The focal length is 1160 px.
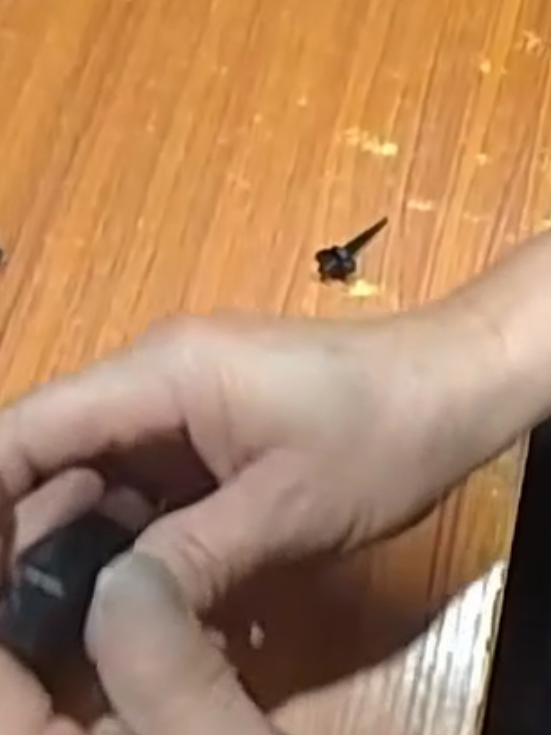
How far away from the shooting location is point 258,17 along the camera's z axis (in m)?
0.44

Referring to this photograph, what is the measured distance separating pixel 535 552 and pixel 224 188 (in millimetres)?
180

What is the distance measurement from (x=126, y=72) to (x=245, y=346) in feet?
0.66

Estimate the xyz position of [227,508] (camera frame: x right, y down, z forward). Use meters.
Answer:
(-0.011, 0.032, 0.272)

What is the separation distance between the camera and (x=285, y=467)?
268 millimetres

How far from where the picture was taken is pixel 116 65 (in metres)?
0.44

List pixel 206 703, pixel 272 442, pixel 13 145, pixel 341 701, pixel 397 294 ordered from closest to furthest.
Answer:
pixel 206 703
pixel 272 442
pixel 341 701
pixel 397 294
pixel 13 145

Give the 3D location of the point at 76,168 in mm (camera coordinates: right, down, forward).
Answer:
(-72, -72, 425)

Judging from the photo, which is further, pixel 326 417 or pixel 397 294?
pixel 397 294

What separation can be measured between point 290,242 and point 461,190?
63 millimetres

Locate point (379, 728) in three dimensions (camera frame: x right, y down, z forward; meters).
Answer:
(0.030, 0.104, 0.338)

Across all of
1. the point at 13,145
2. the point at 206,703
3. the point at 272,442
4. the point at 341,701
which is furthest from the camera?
the point at 13,145

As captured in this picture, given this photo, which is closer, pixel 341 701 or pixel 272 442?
pixel 272 442

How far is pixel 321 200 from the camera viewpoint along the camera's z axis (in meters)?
0.41

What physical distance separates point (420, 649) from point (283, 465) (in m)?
0.10

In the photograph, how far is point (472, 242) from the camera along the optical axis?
15.43 inches

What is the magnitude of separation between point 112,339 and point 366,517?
6.11 inches

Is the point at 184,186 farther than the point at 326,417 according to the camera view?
Yes

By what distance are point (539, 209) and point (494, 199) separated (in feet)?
0.05

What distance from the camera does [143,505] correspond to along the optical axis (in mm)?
311

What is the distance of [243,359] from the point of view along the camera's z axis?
27.3 centimetres

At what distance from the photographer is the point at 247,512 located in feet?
0.89

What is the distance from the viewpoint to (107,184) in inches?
16.58
